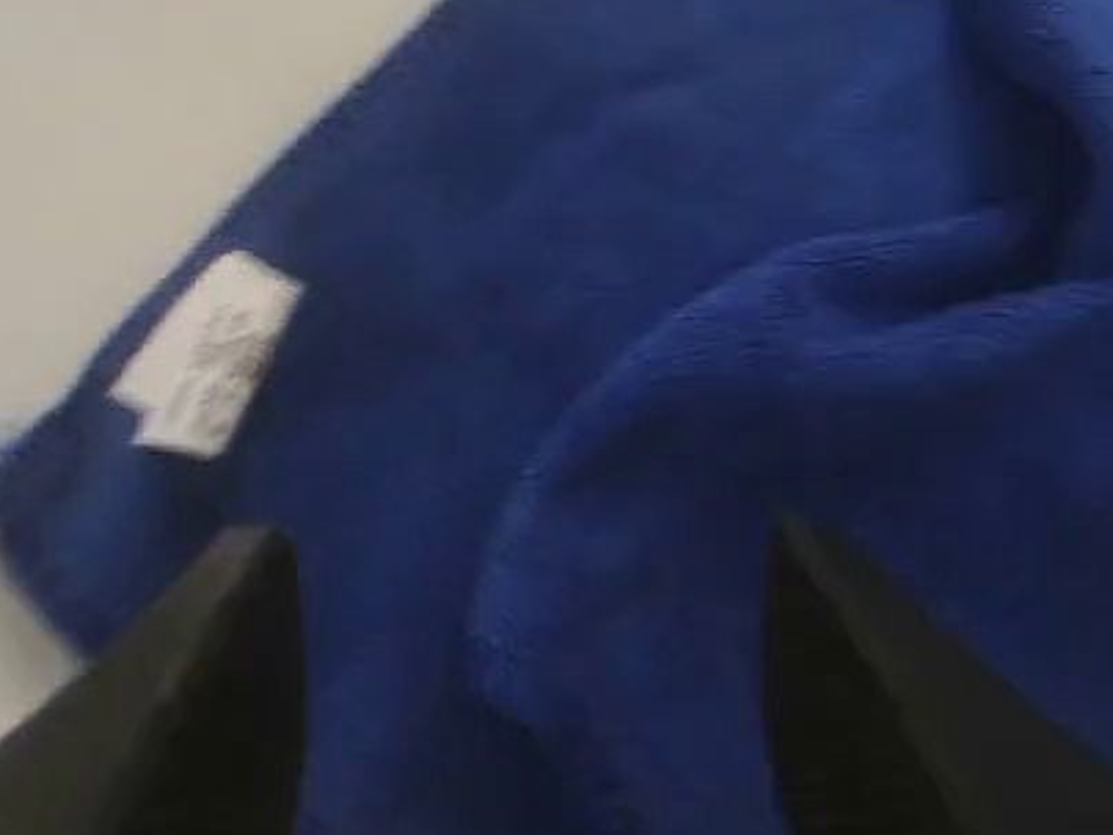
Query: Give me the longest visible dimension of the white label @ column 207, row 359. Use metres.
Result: Approximately 0.033 m.
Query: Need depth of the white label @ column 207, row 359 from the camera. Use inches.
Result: I'd estimate 8.0 in.
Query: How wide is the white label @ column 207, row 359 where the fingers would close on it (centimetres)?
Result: 1.8 cm wide.
